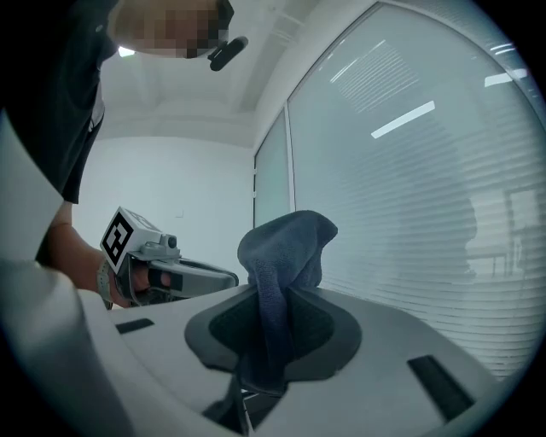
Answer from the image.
Report the point-to-point distance between point (224,126) and the dark blue cloth at (287,244). (Unit: cm) 226 centimetres
The dark blue cloth at (287,244) — depth? (Unit: cm) 10 centimetres
For this image, determine the depth of point (171,290). (Unit: cm) 11 centimetres
Depth reading at point (295,235)? (Unit: cm) 11 centimetres
What distance is point (293,235) from the camera at? (Unit: cm) 11 centimetres
